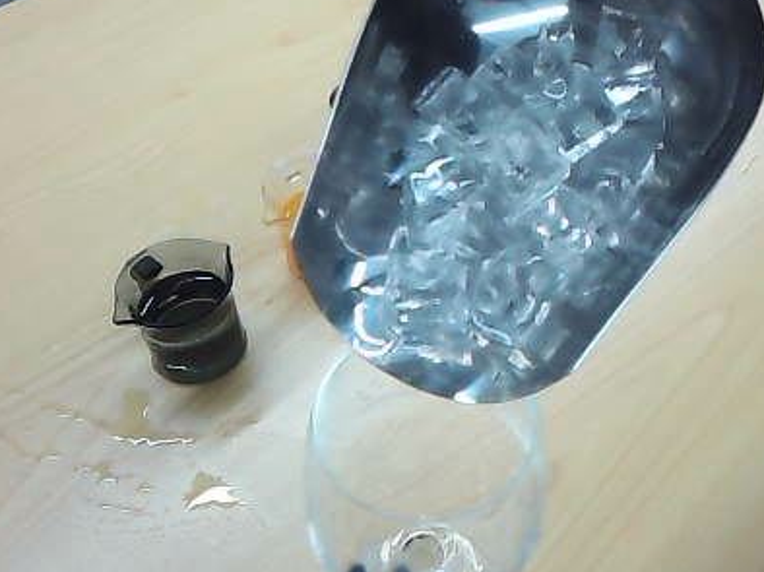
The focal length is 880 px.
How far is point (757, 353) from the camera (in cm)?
50.4
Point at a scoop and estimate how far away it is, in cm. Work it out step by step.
Location: (553, 82)
Edges: (366, 19), (668, 244)
Span in the image = √((668 − 366)² + (244 − 19)²) = 377 px
True span ≈ 11.7 cm
Distance from the camera = focal length × true span ÷ span in the image = 880 × 11.7 ÷ 377 = 27.3 cm
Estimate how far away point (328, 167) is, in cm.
26.1
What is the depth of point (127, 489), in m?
0.446
